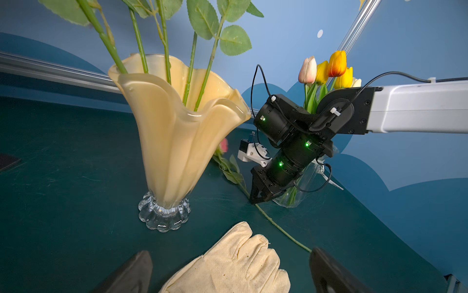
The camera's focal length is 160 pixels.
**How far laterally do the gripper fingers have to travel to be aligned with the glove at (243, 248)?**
Right: 0.9 inches

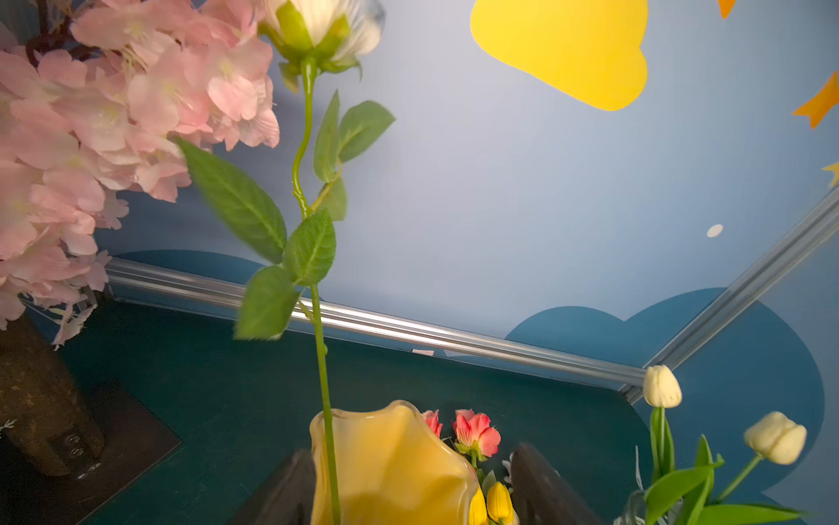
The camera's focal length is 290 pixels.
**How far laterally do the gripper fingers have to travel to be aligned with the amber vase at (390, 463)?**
Left: 0.8 inches

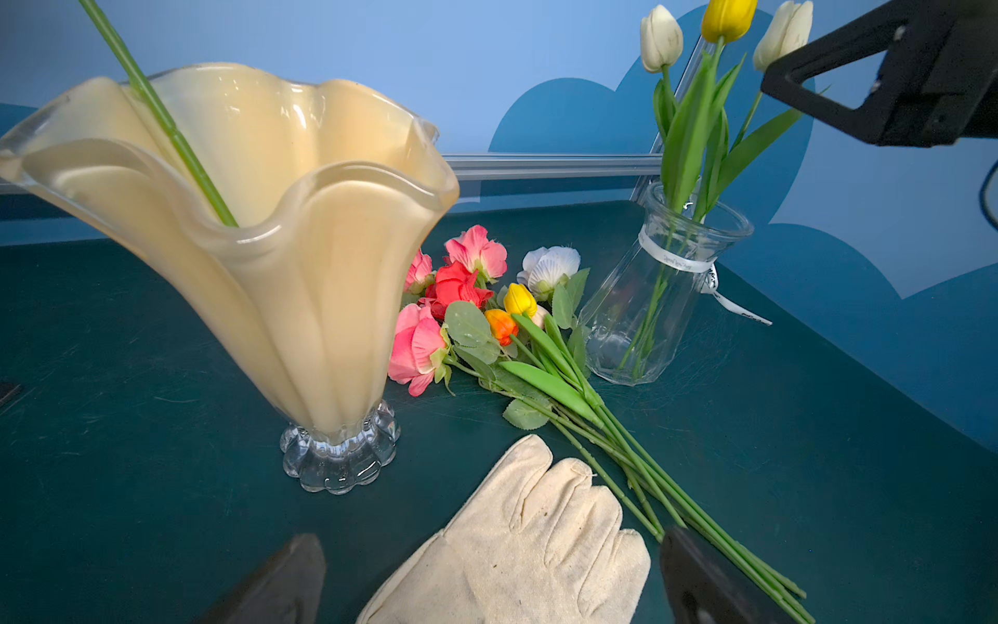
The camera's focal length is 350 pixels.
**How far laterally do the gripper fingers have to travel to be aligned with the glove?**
Right: 1.0 inches

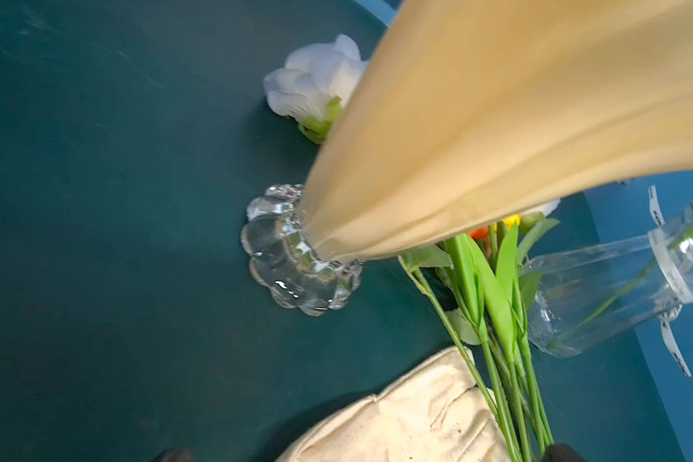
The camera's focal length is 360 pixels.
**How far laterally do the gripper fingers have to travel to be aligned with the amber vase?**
Right: 2.2 inches

